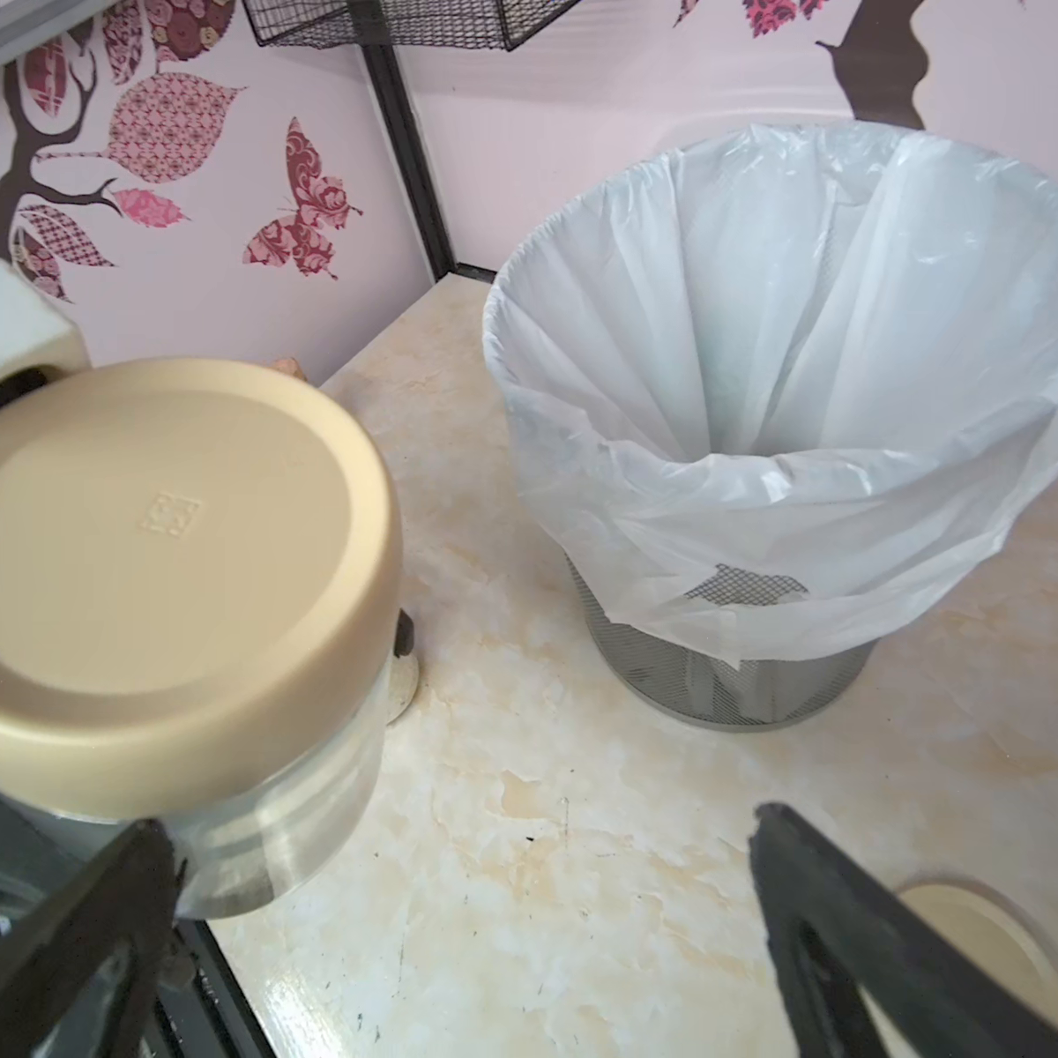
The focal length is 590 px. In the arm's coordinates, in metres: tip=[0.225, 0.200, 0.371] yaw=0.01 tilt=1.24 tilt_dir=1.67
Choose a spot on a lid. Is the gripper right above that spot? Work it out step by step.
Lid: at (140, 563)
Going straight down, the gripper lands at: (624, 1044)
Error right in the picture ~ -0.044 m
Error up in the picture ~ 0.030 m
Picture right, in the arm's axes = (cos(yaw), sin(yaw)) = (cos(0.01), sin(0.01)) = (1.000, 0.010)
Picture up, in the arm's axes = (-sin(yaw), cos(yaw)) = (-0.010, 1.000)
Move = error right * picture right + error up * picture up = -0.044 * (1.000, 0.010) + 0.030 * (-0.010, 1.000) = (-0.044, 0.030) m
Goal = tip + move = (0.225, 0.200) + (-0.044, 0.030) = (0.181, 0.230) m
Distance to move = sqrt((-0.044)**2 + 0.030**2) = 0.053 m
Lined up (within 0.02 m)? 0.053 >= 0.02, so no
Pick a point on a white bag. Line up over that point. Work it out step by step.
White bag: at (804, 332)
Going straight down, the gripper lands at: (624, 1044)
Error right in the picture ~ 0.187 m
Error up in the picture ~ 0.319 m
Picture right, in the arm's axes = (cos(yaw), sin(yaw)) = (cos(0.01), sin(0.01)) = (1.000, 0.010)
Picture up, in the arm's axes = (-sin(yaw), cos(yaw)) = (-0.010, 1.000)
Move = error right * picture right + error up * picture up = 0.187 * (1.000, 0.010) + 0.319 * (-0.010, 1.000) = (0.184, 0.321) m
Goal = tip + move = (0.225, 0.200) + (0.184, 0.321) = (0.409, 0.521) m
Distance to move = sqrt(0.184**2 + 0.321**2) = 0.370 m
Lined up to begin with (within 0.02 m)? 0.370 >= 0.02, so no
